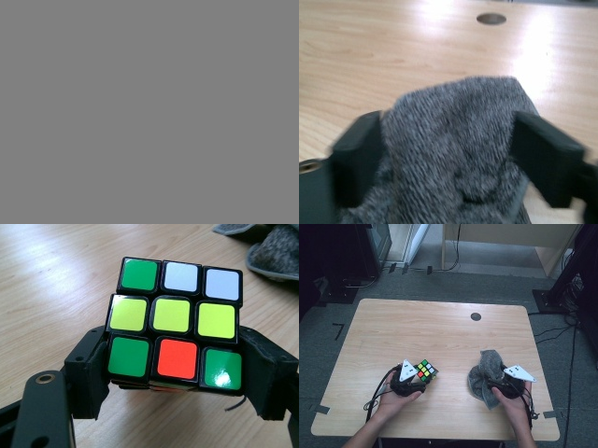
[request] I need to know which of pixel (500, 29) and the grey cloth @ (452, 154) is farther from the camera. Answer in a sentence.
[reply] Pixel (500, 29) is deeper.
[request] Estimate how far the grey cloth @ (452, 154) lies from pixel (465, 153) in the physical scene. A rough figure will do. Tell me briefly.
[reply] Around 13 millimetres, point to point.
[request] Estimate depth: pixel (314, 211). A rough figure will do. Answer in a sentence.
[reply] That's 43 millimetres.
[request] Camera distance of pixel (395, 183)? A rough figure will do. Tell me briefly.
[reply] Estimated at 119 millimetres.
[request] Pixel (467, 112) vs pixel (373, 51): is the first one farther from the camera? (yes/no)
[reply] No
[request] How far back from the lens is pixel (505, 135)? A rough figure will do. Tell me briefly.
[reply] Approximately 145 millimetres.
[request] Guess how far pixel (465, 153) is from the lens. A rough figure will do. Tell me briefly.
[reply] Roughly 145 millimetres from the viewpoint.
